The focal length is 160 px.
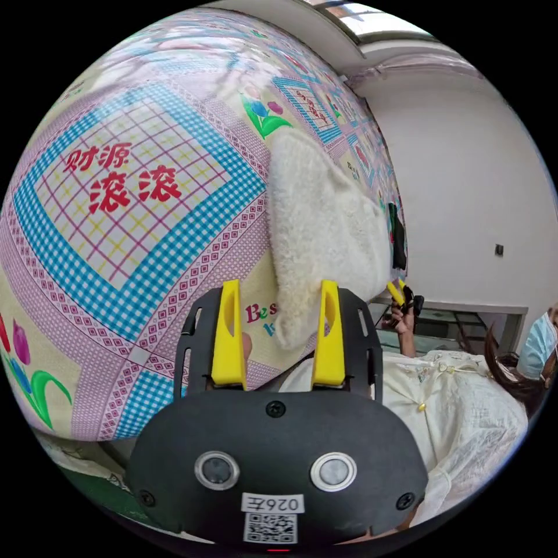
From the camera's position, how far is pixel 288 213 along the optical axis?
0.196 meters

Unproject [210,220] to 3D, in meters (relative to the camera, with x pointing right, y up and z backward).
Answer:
(-0.083, 0.074, -0.172)

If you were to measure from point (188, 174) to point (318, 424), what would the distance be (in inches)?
9.25

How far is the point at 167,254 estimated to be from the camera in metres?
0.144

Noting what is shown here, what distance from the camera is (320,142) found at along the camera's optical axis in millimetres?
347

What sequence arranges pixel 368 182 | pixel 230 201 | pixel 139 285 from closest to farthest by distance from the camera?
pixel 139 285
pixel 230 201
pixel 368 182

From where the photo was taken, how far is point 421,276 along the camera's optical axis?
4.200 feet

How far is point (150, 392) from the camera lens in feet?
0.418

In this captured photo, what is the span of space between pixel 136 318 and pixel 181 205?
0.127 metres

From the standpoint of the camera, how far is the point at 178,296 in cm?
15.5

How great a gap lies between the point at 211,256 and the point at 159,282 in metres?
0.066

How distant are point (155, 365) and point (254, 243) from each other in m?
0.197

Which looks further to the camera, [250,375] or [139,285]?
[250,375]

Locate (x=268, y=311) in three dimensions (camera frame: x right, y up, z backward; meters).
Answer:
(-0.018, -0.041, -0.244)

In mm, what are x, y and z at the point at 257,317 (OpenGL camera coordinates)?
(-34, -47, -230)

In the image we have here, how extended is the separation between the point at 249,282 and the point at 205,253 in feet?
0.227

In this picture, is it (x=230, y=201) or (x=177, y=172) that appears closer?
(x=177, y=172)

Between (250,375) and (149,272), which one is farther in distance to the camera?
(250,375)

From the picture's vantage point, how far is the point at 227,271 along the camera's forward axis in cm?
19.3

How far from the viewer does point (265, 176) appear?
0.729 feet

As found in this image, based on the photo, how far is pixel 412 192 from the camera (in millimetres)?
1164

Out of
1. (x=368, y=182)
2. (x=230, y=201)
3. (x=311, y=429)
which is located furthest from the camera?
(x=368, y=182)

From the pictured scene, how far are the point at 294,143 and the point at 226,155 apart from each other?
0.110 metres
